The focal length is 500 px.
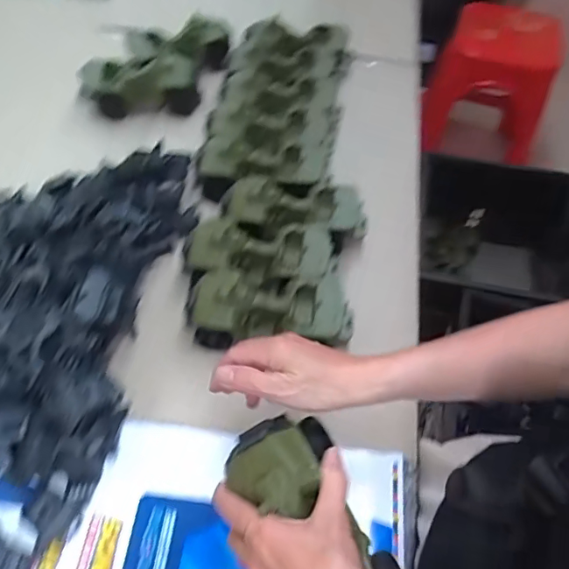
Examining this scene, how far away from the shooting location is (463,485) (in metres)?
0.382

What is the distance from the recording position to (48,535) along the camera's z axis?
1.617 ft

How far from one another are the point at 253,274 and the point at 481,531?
377 millimetres

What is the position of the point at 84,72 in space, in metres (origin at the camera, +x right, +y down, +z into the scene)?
(-0.311, -0.330, 0.780)

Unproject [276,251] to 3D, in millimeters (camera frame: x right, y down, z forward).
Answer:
(-10, -41, 620)

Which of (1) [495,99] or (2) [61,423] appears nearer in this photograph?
(2) [61,423]

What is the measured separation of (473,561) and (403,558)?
16.1 cm

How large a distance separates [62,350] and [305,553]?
34.6cm

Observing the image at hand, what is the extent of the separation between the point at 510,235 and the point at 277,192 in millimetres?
1064

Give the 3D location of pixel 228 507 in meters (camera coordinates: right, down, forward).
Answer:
(-0.042, 0.167, 0.378)

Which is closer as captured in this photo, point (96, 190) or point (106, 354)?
point (106, 354)

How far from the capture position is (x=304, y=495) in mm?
362

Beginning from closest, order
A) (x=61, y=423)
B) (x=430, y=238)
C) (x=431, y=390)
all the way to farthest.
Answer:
(x=431, y=390) → (x=61, y=423) → (x=430, y=238)

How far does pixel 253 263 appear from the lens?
62.5 cm

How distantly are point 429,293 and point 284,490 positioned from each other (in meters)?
0.920

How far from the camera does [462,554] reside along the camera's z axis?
36.0 centimetres

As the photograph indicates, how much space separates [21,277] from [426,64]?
177.2 cm

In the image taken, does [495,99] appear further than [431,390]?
Yes

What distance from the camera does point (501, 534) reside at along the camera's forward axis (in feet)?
1.124

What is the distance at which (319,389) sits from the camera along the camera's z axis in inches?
15.15

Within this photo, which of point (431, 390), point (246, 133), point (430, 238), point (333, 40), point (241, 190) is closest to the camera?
point (431, 390)

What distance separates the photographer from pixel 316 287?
0.587 metres

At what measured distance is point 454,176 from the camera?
4.386 feet
